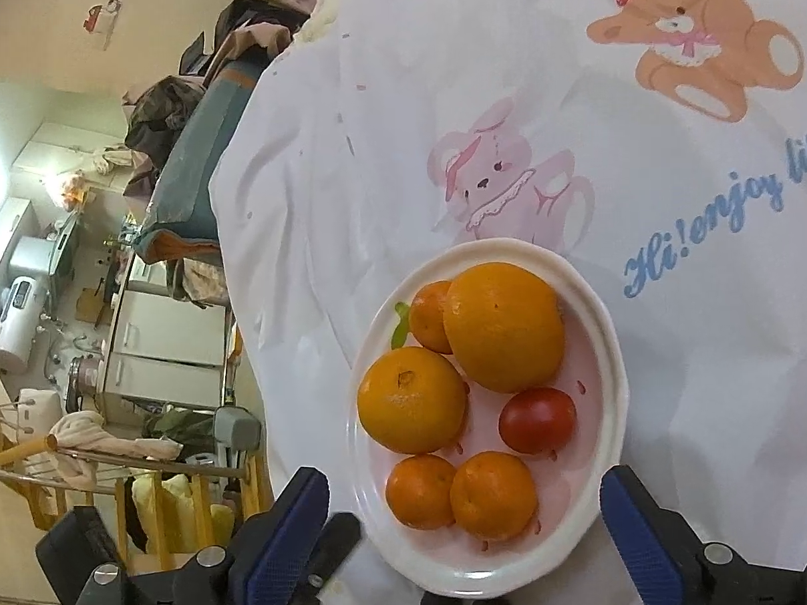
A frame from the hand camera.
[request] Would the centre of the photo get closer to the white printed cloth at (760, 127) if the white printed cloth at (760, 127) were nudged slightly rightward?
[reply] no
[request] If the white printed cloth at (760, 127) were slid sideways to the farther side edge of the photo, which edge would it reach, right or left?
[reply] left
